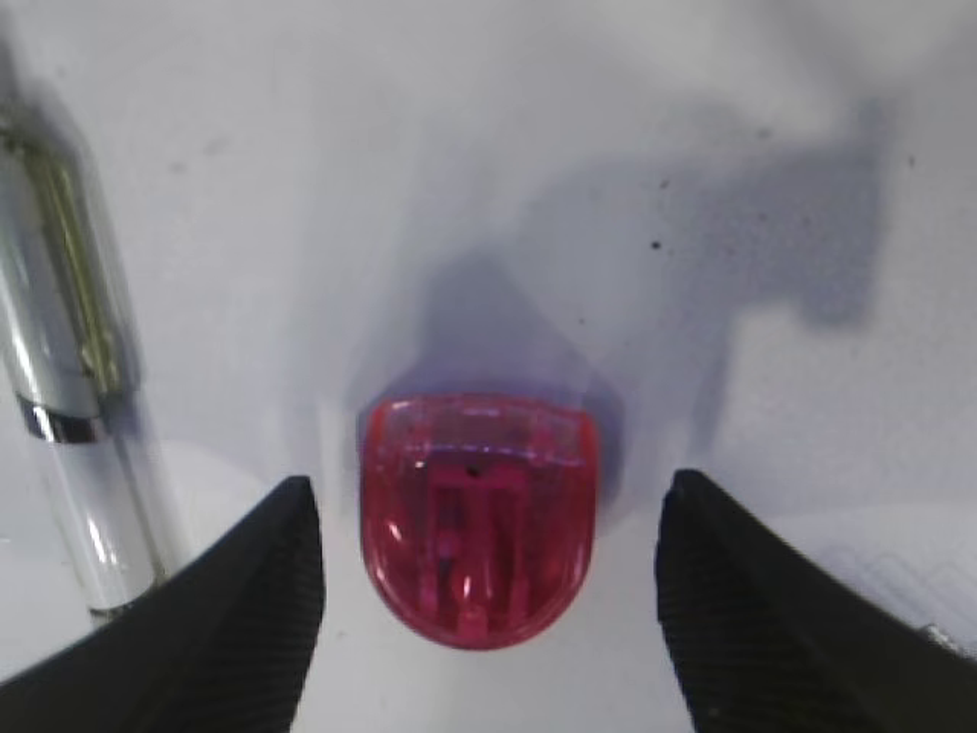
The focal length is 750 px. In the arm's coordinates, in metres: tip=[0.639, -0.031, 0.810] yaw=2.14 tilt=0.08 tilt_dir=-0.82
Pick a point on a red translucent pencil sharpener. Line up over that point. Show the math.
Red translucent pencil sharpener: at (480, 487)
Where the gripper would land: (484, 494)
Gap right in the image ~ 0.000 m
Gap up in the image ~ 0.004 m
Image right, in the arm's axes = (cos(yaw), sin(yaw)) = (cos(2.14), sin(2.14)) = (-0.539, 0.842)
Image up, in the arm's axes = (-sin(yaw), cos(yaw)) = (-0.842, -0.539)
Move = gap right * image right + gap up * image up = 0.000 * (-0.539, 0.842) + 0.004 * (-0.842, -0.539) = (-0.003, -0.002) m
New position = tip + move = (0.639, -0.031) + (-0.003, -0.002) = (0.636, -0.033) m
Distance to move = sqrt((-0.003)**2 + (-0.002)**2) = 0.004 m
Lined up already (within 0.02 m)? 0.004 < 0.02, so yes
